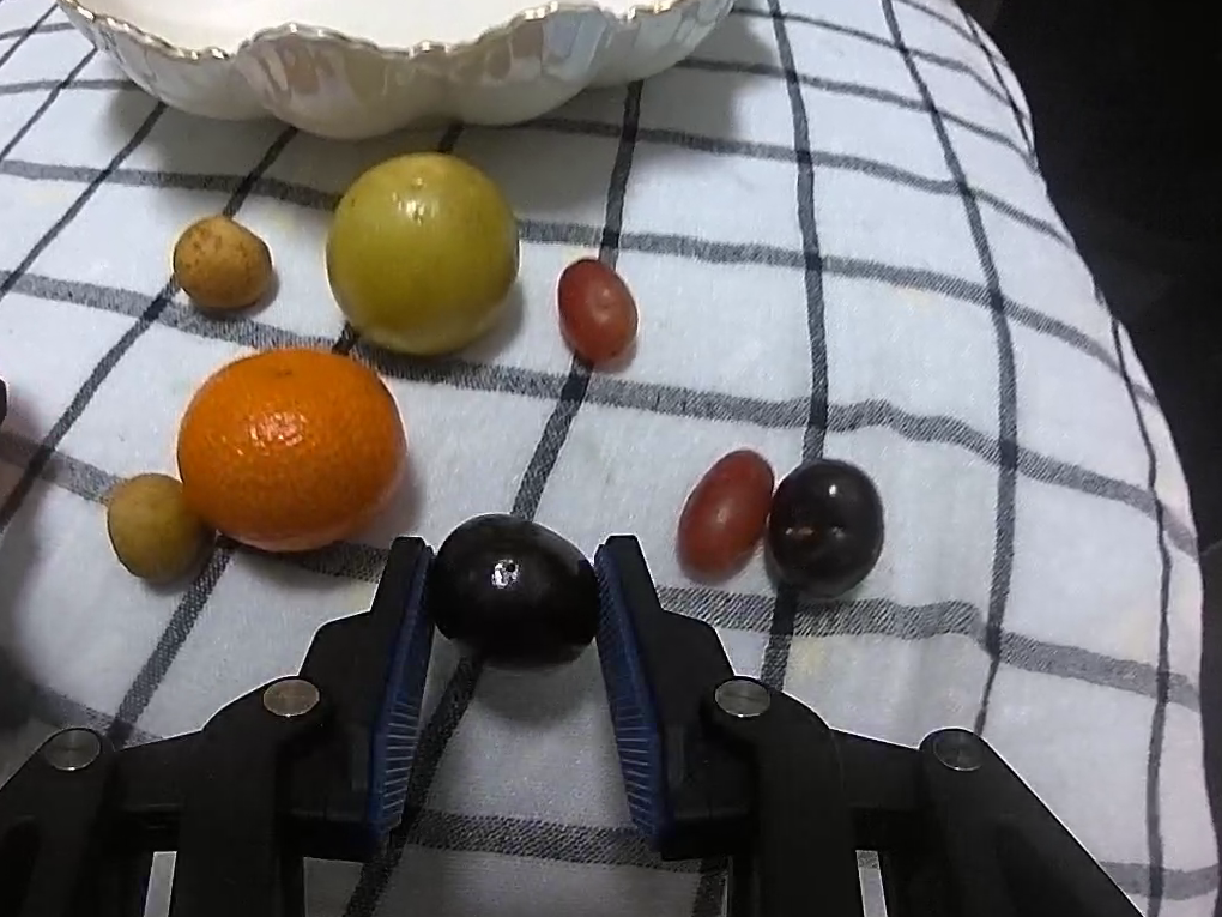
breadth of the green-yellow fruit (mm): 46
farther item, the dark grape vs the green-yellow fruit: green-yellow fruit
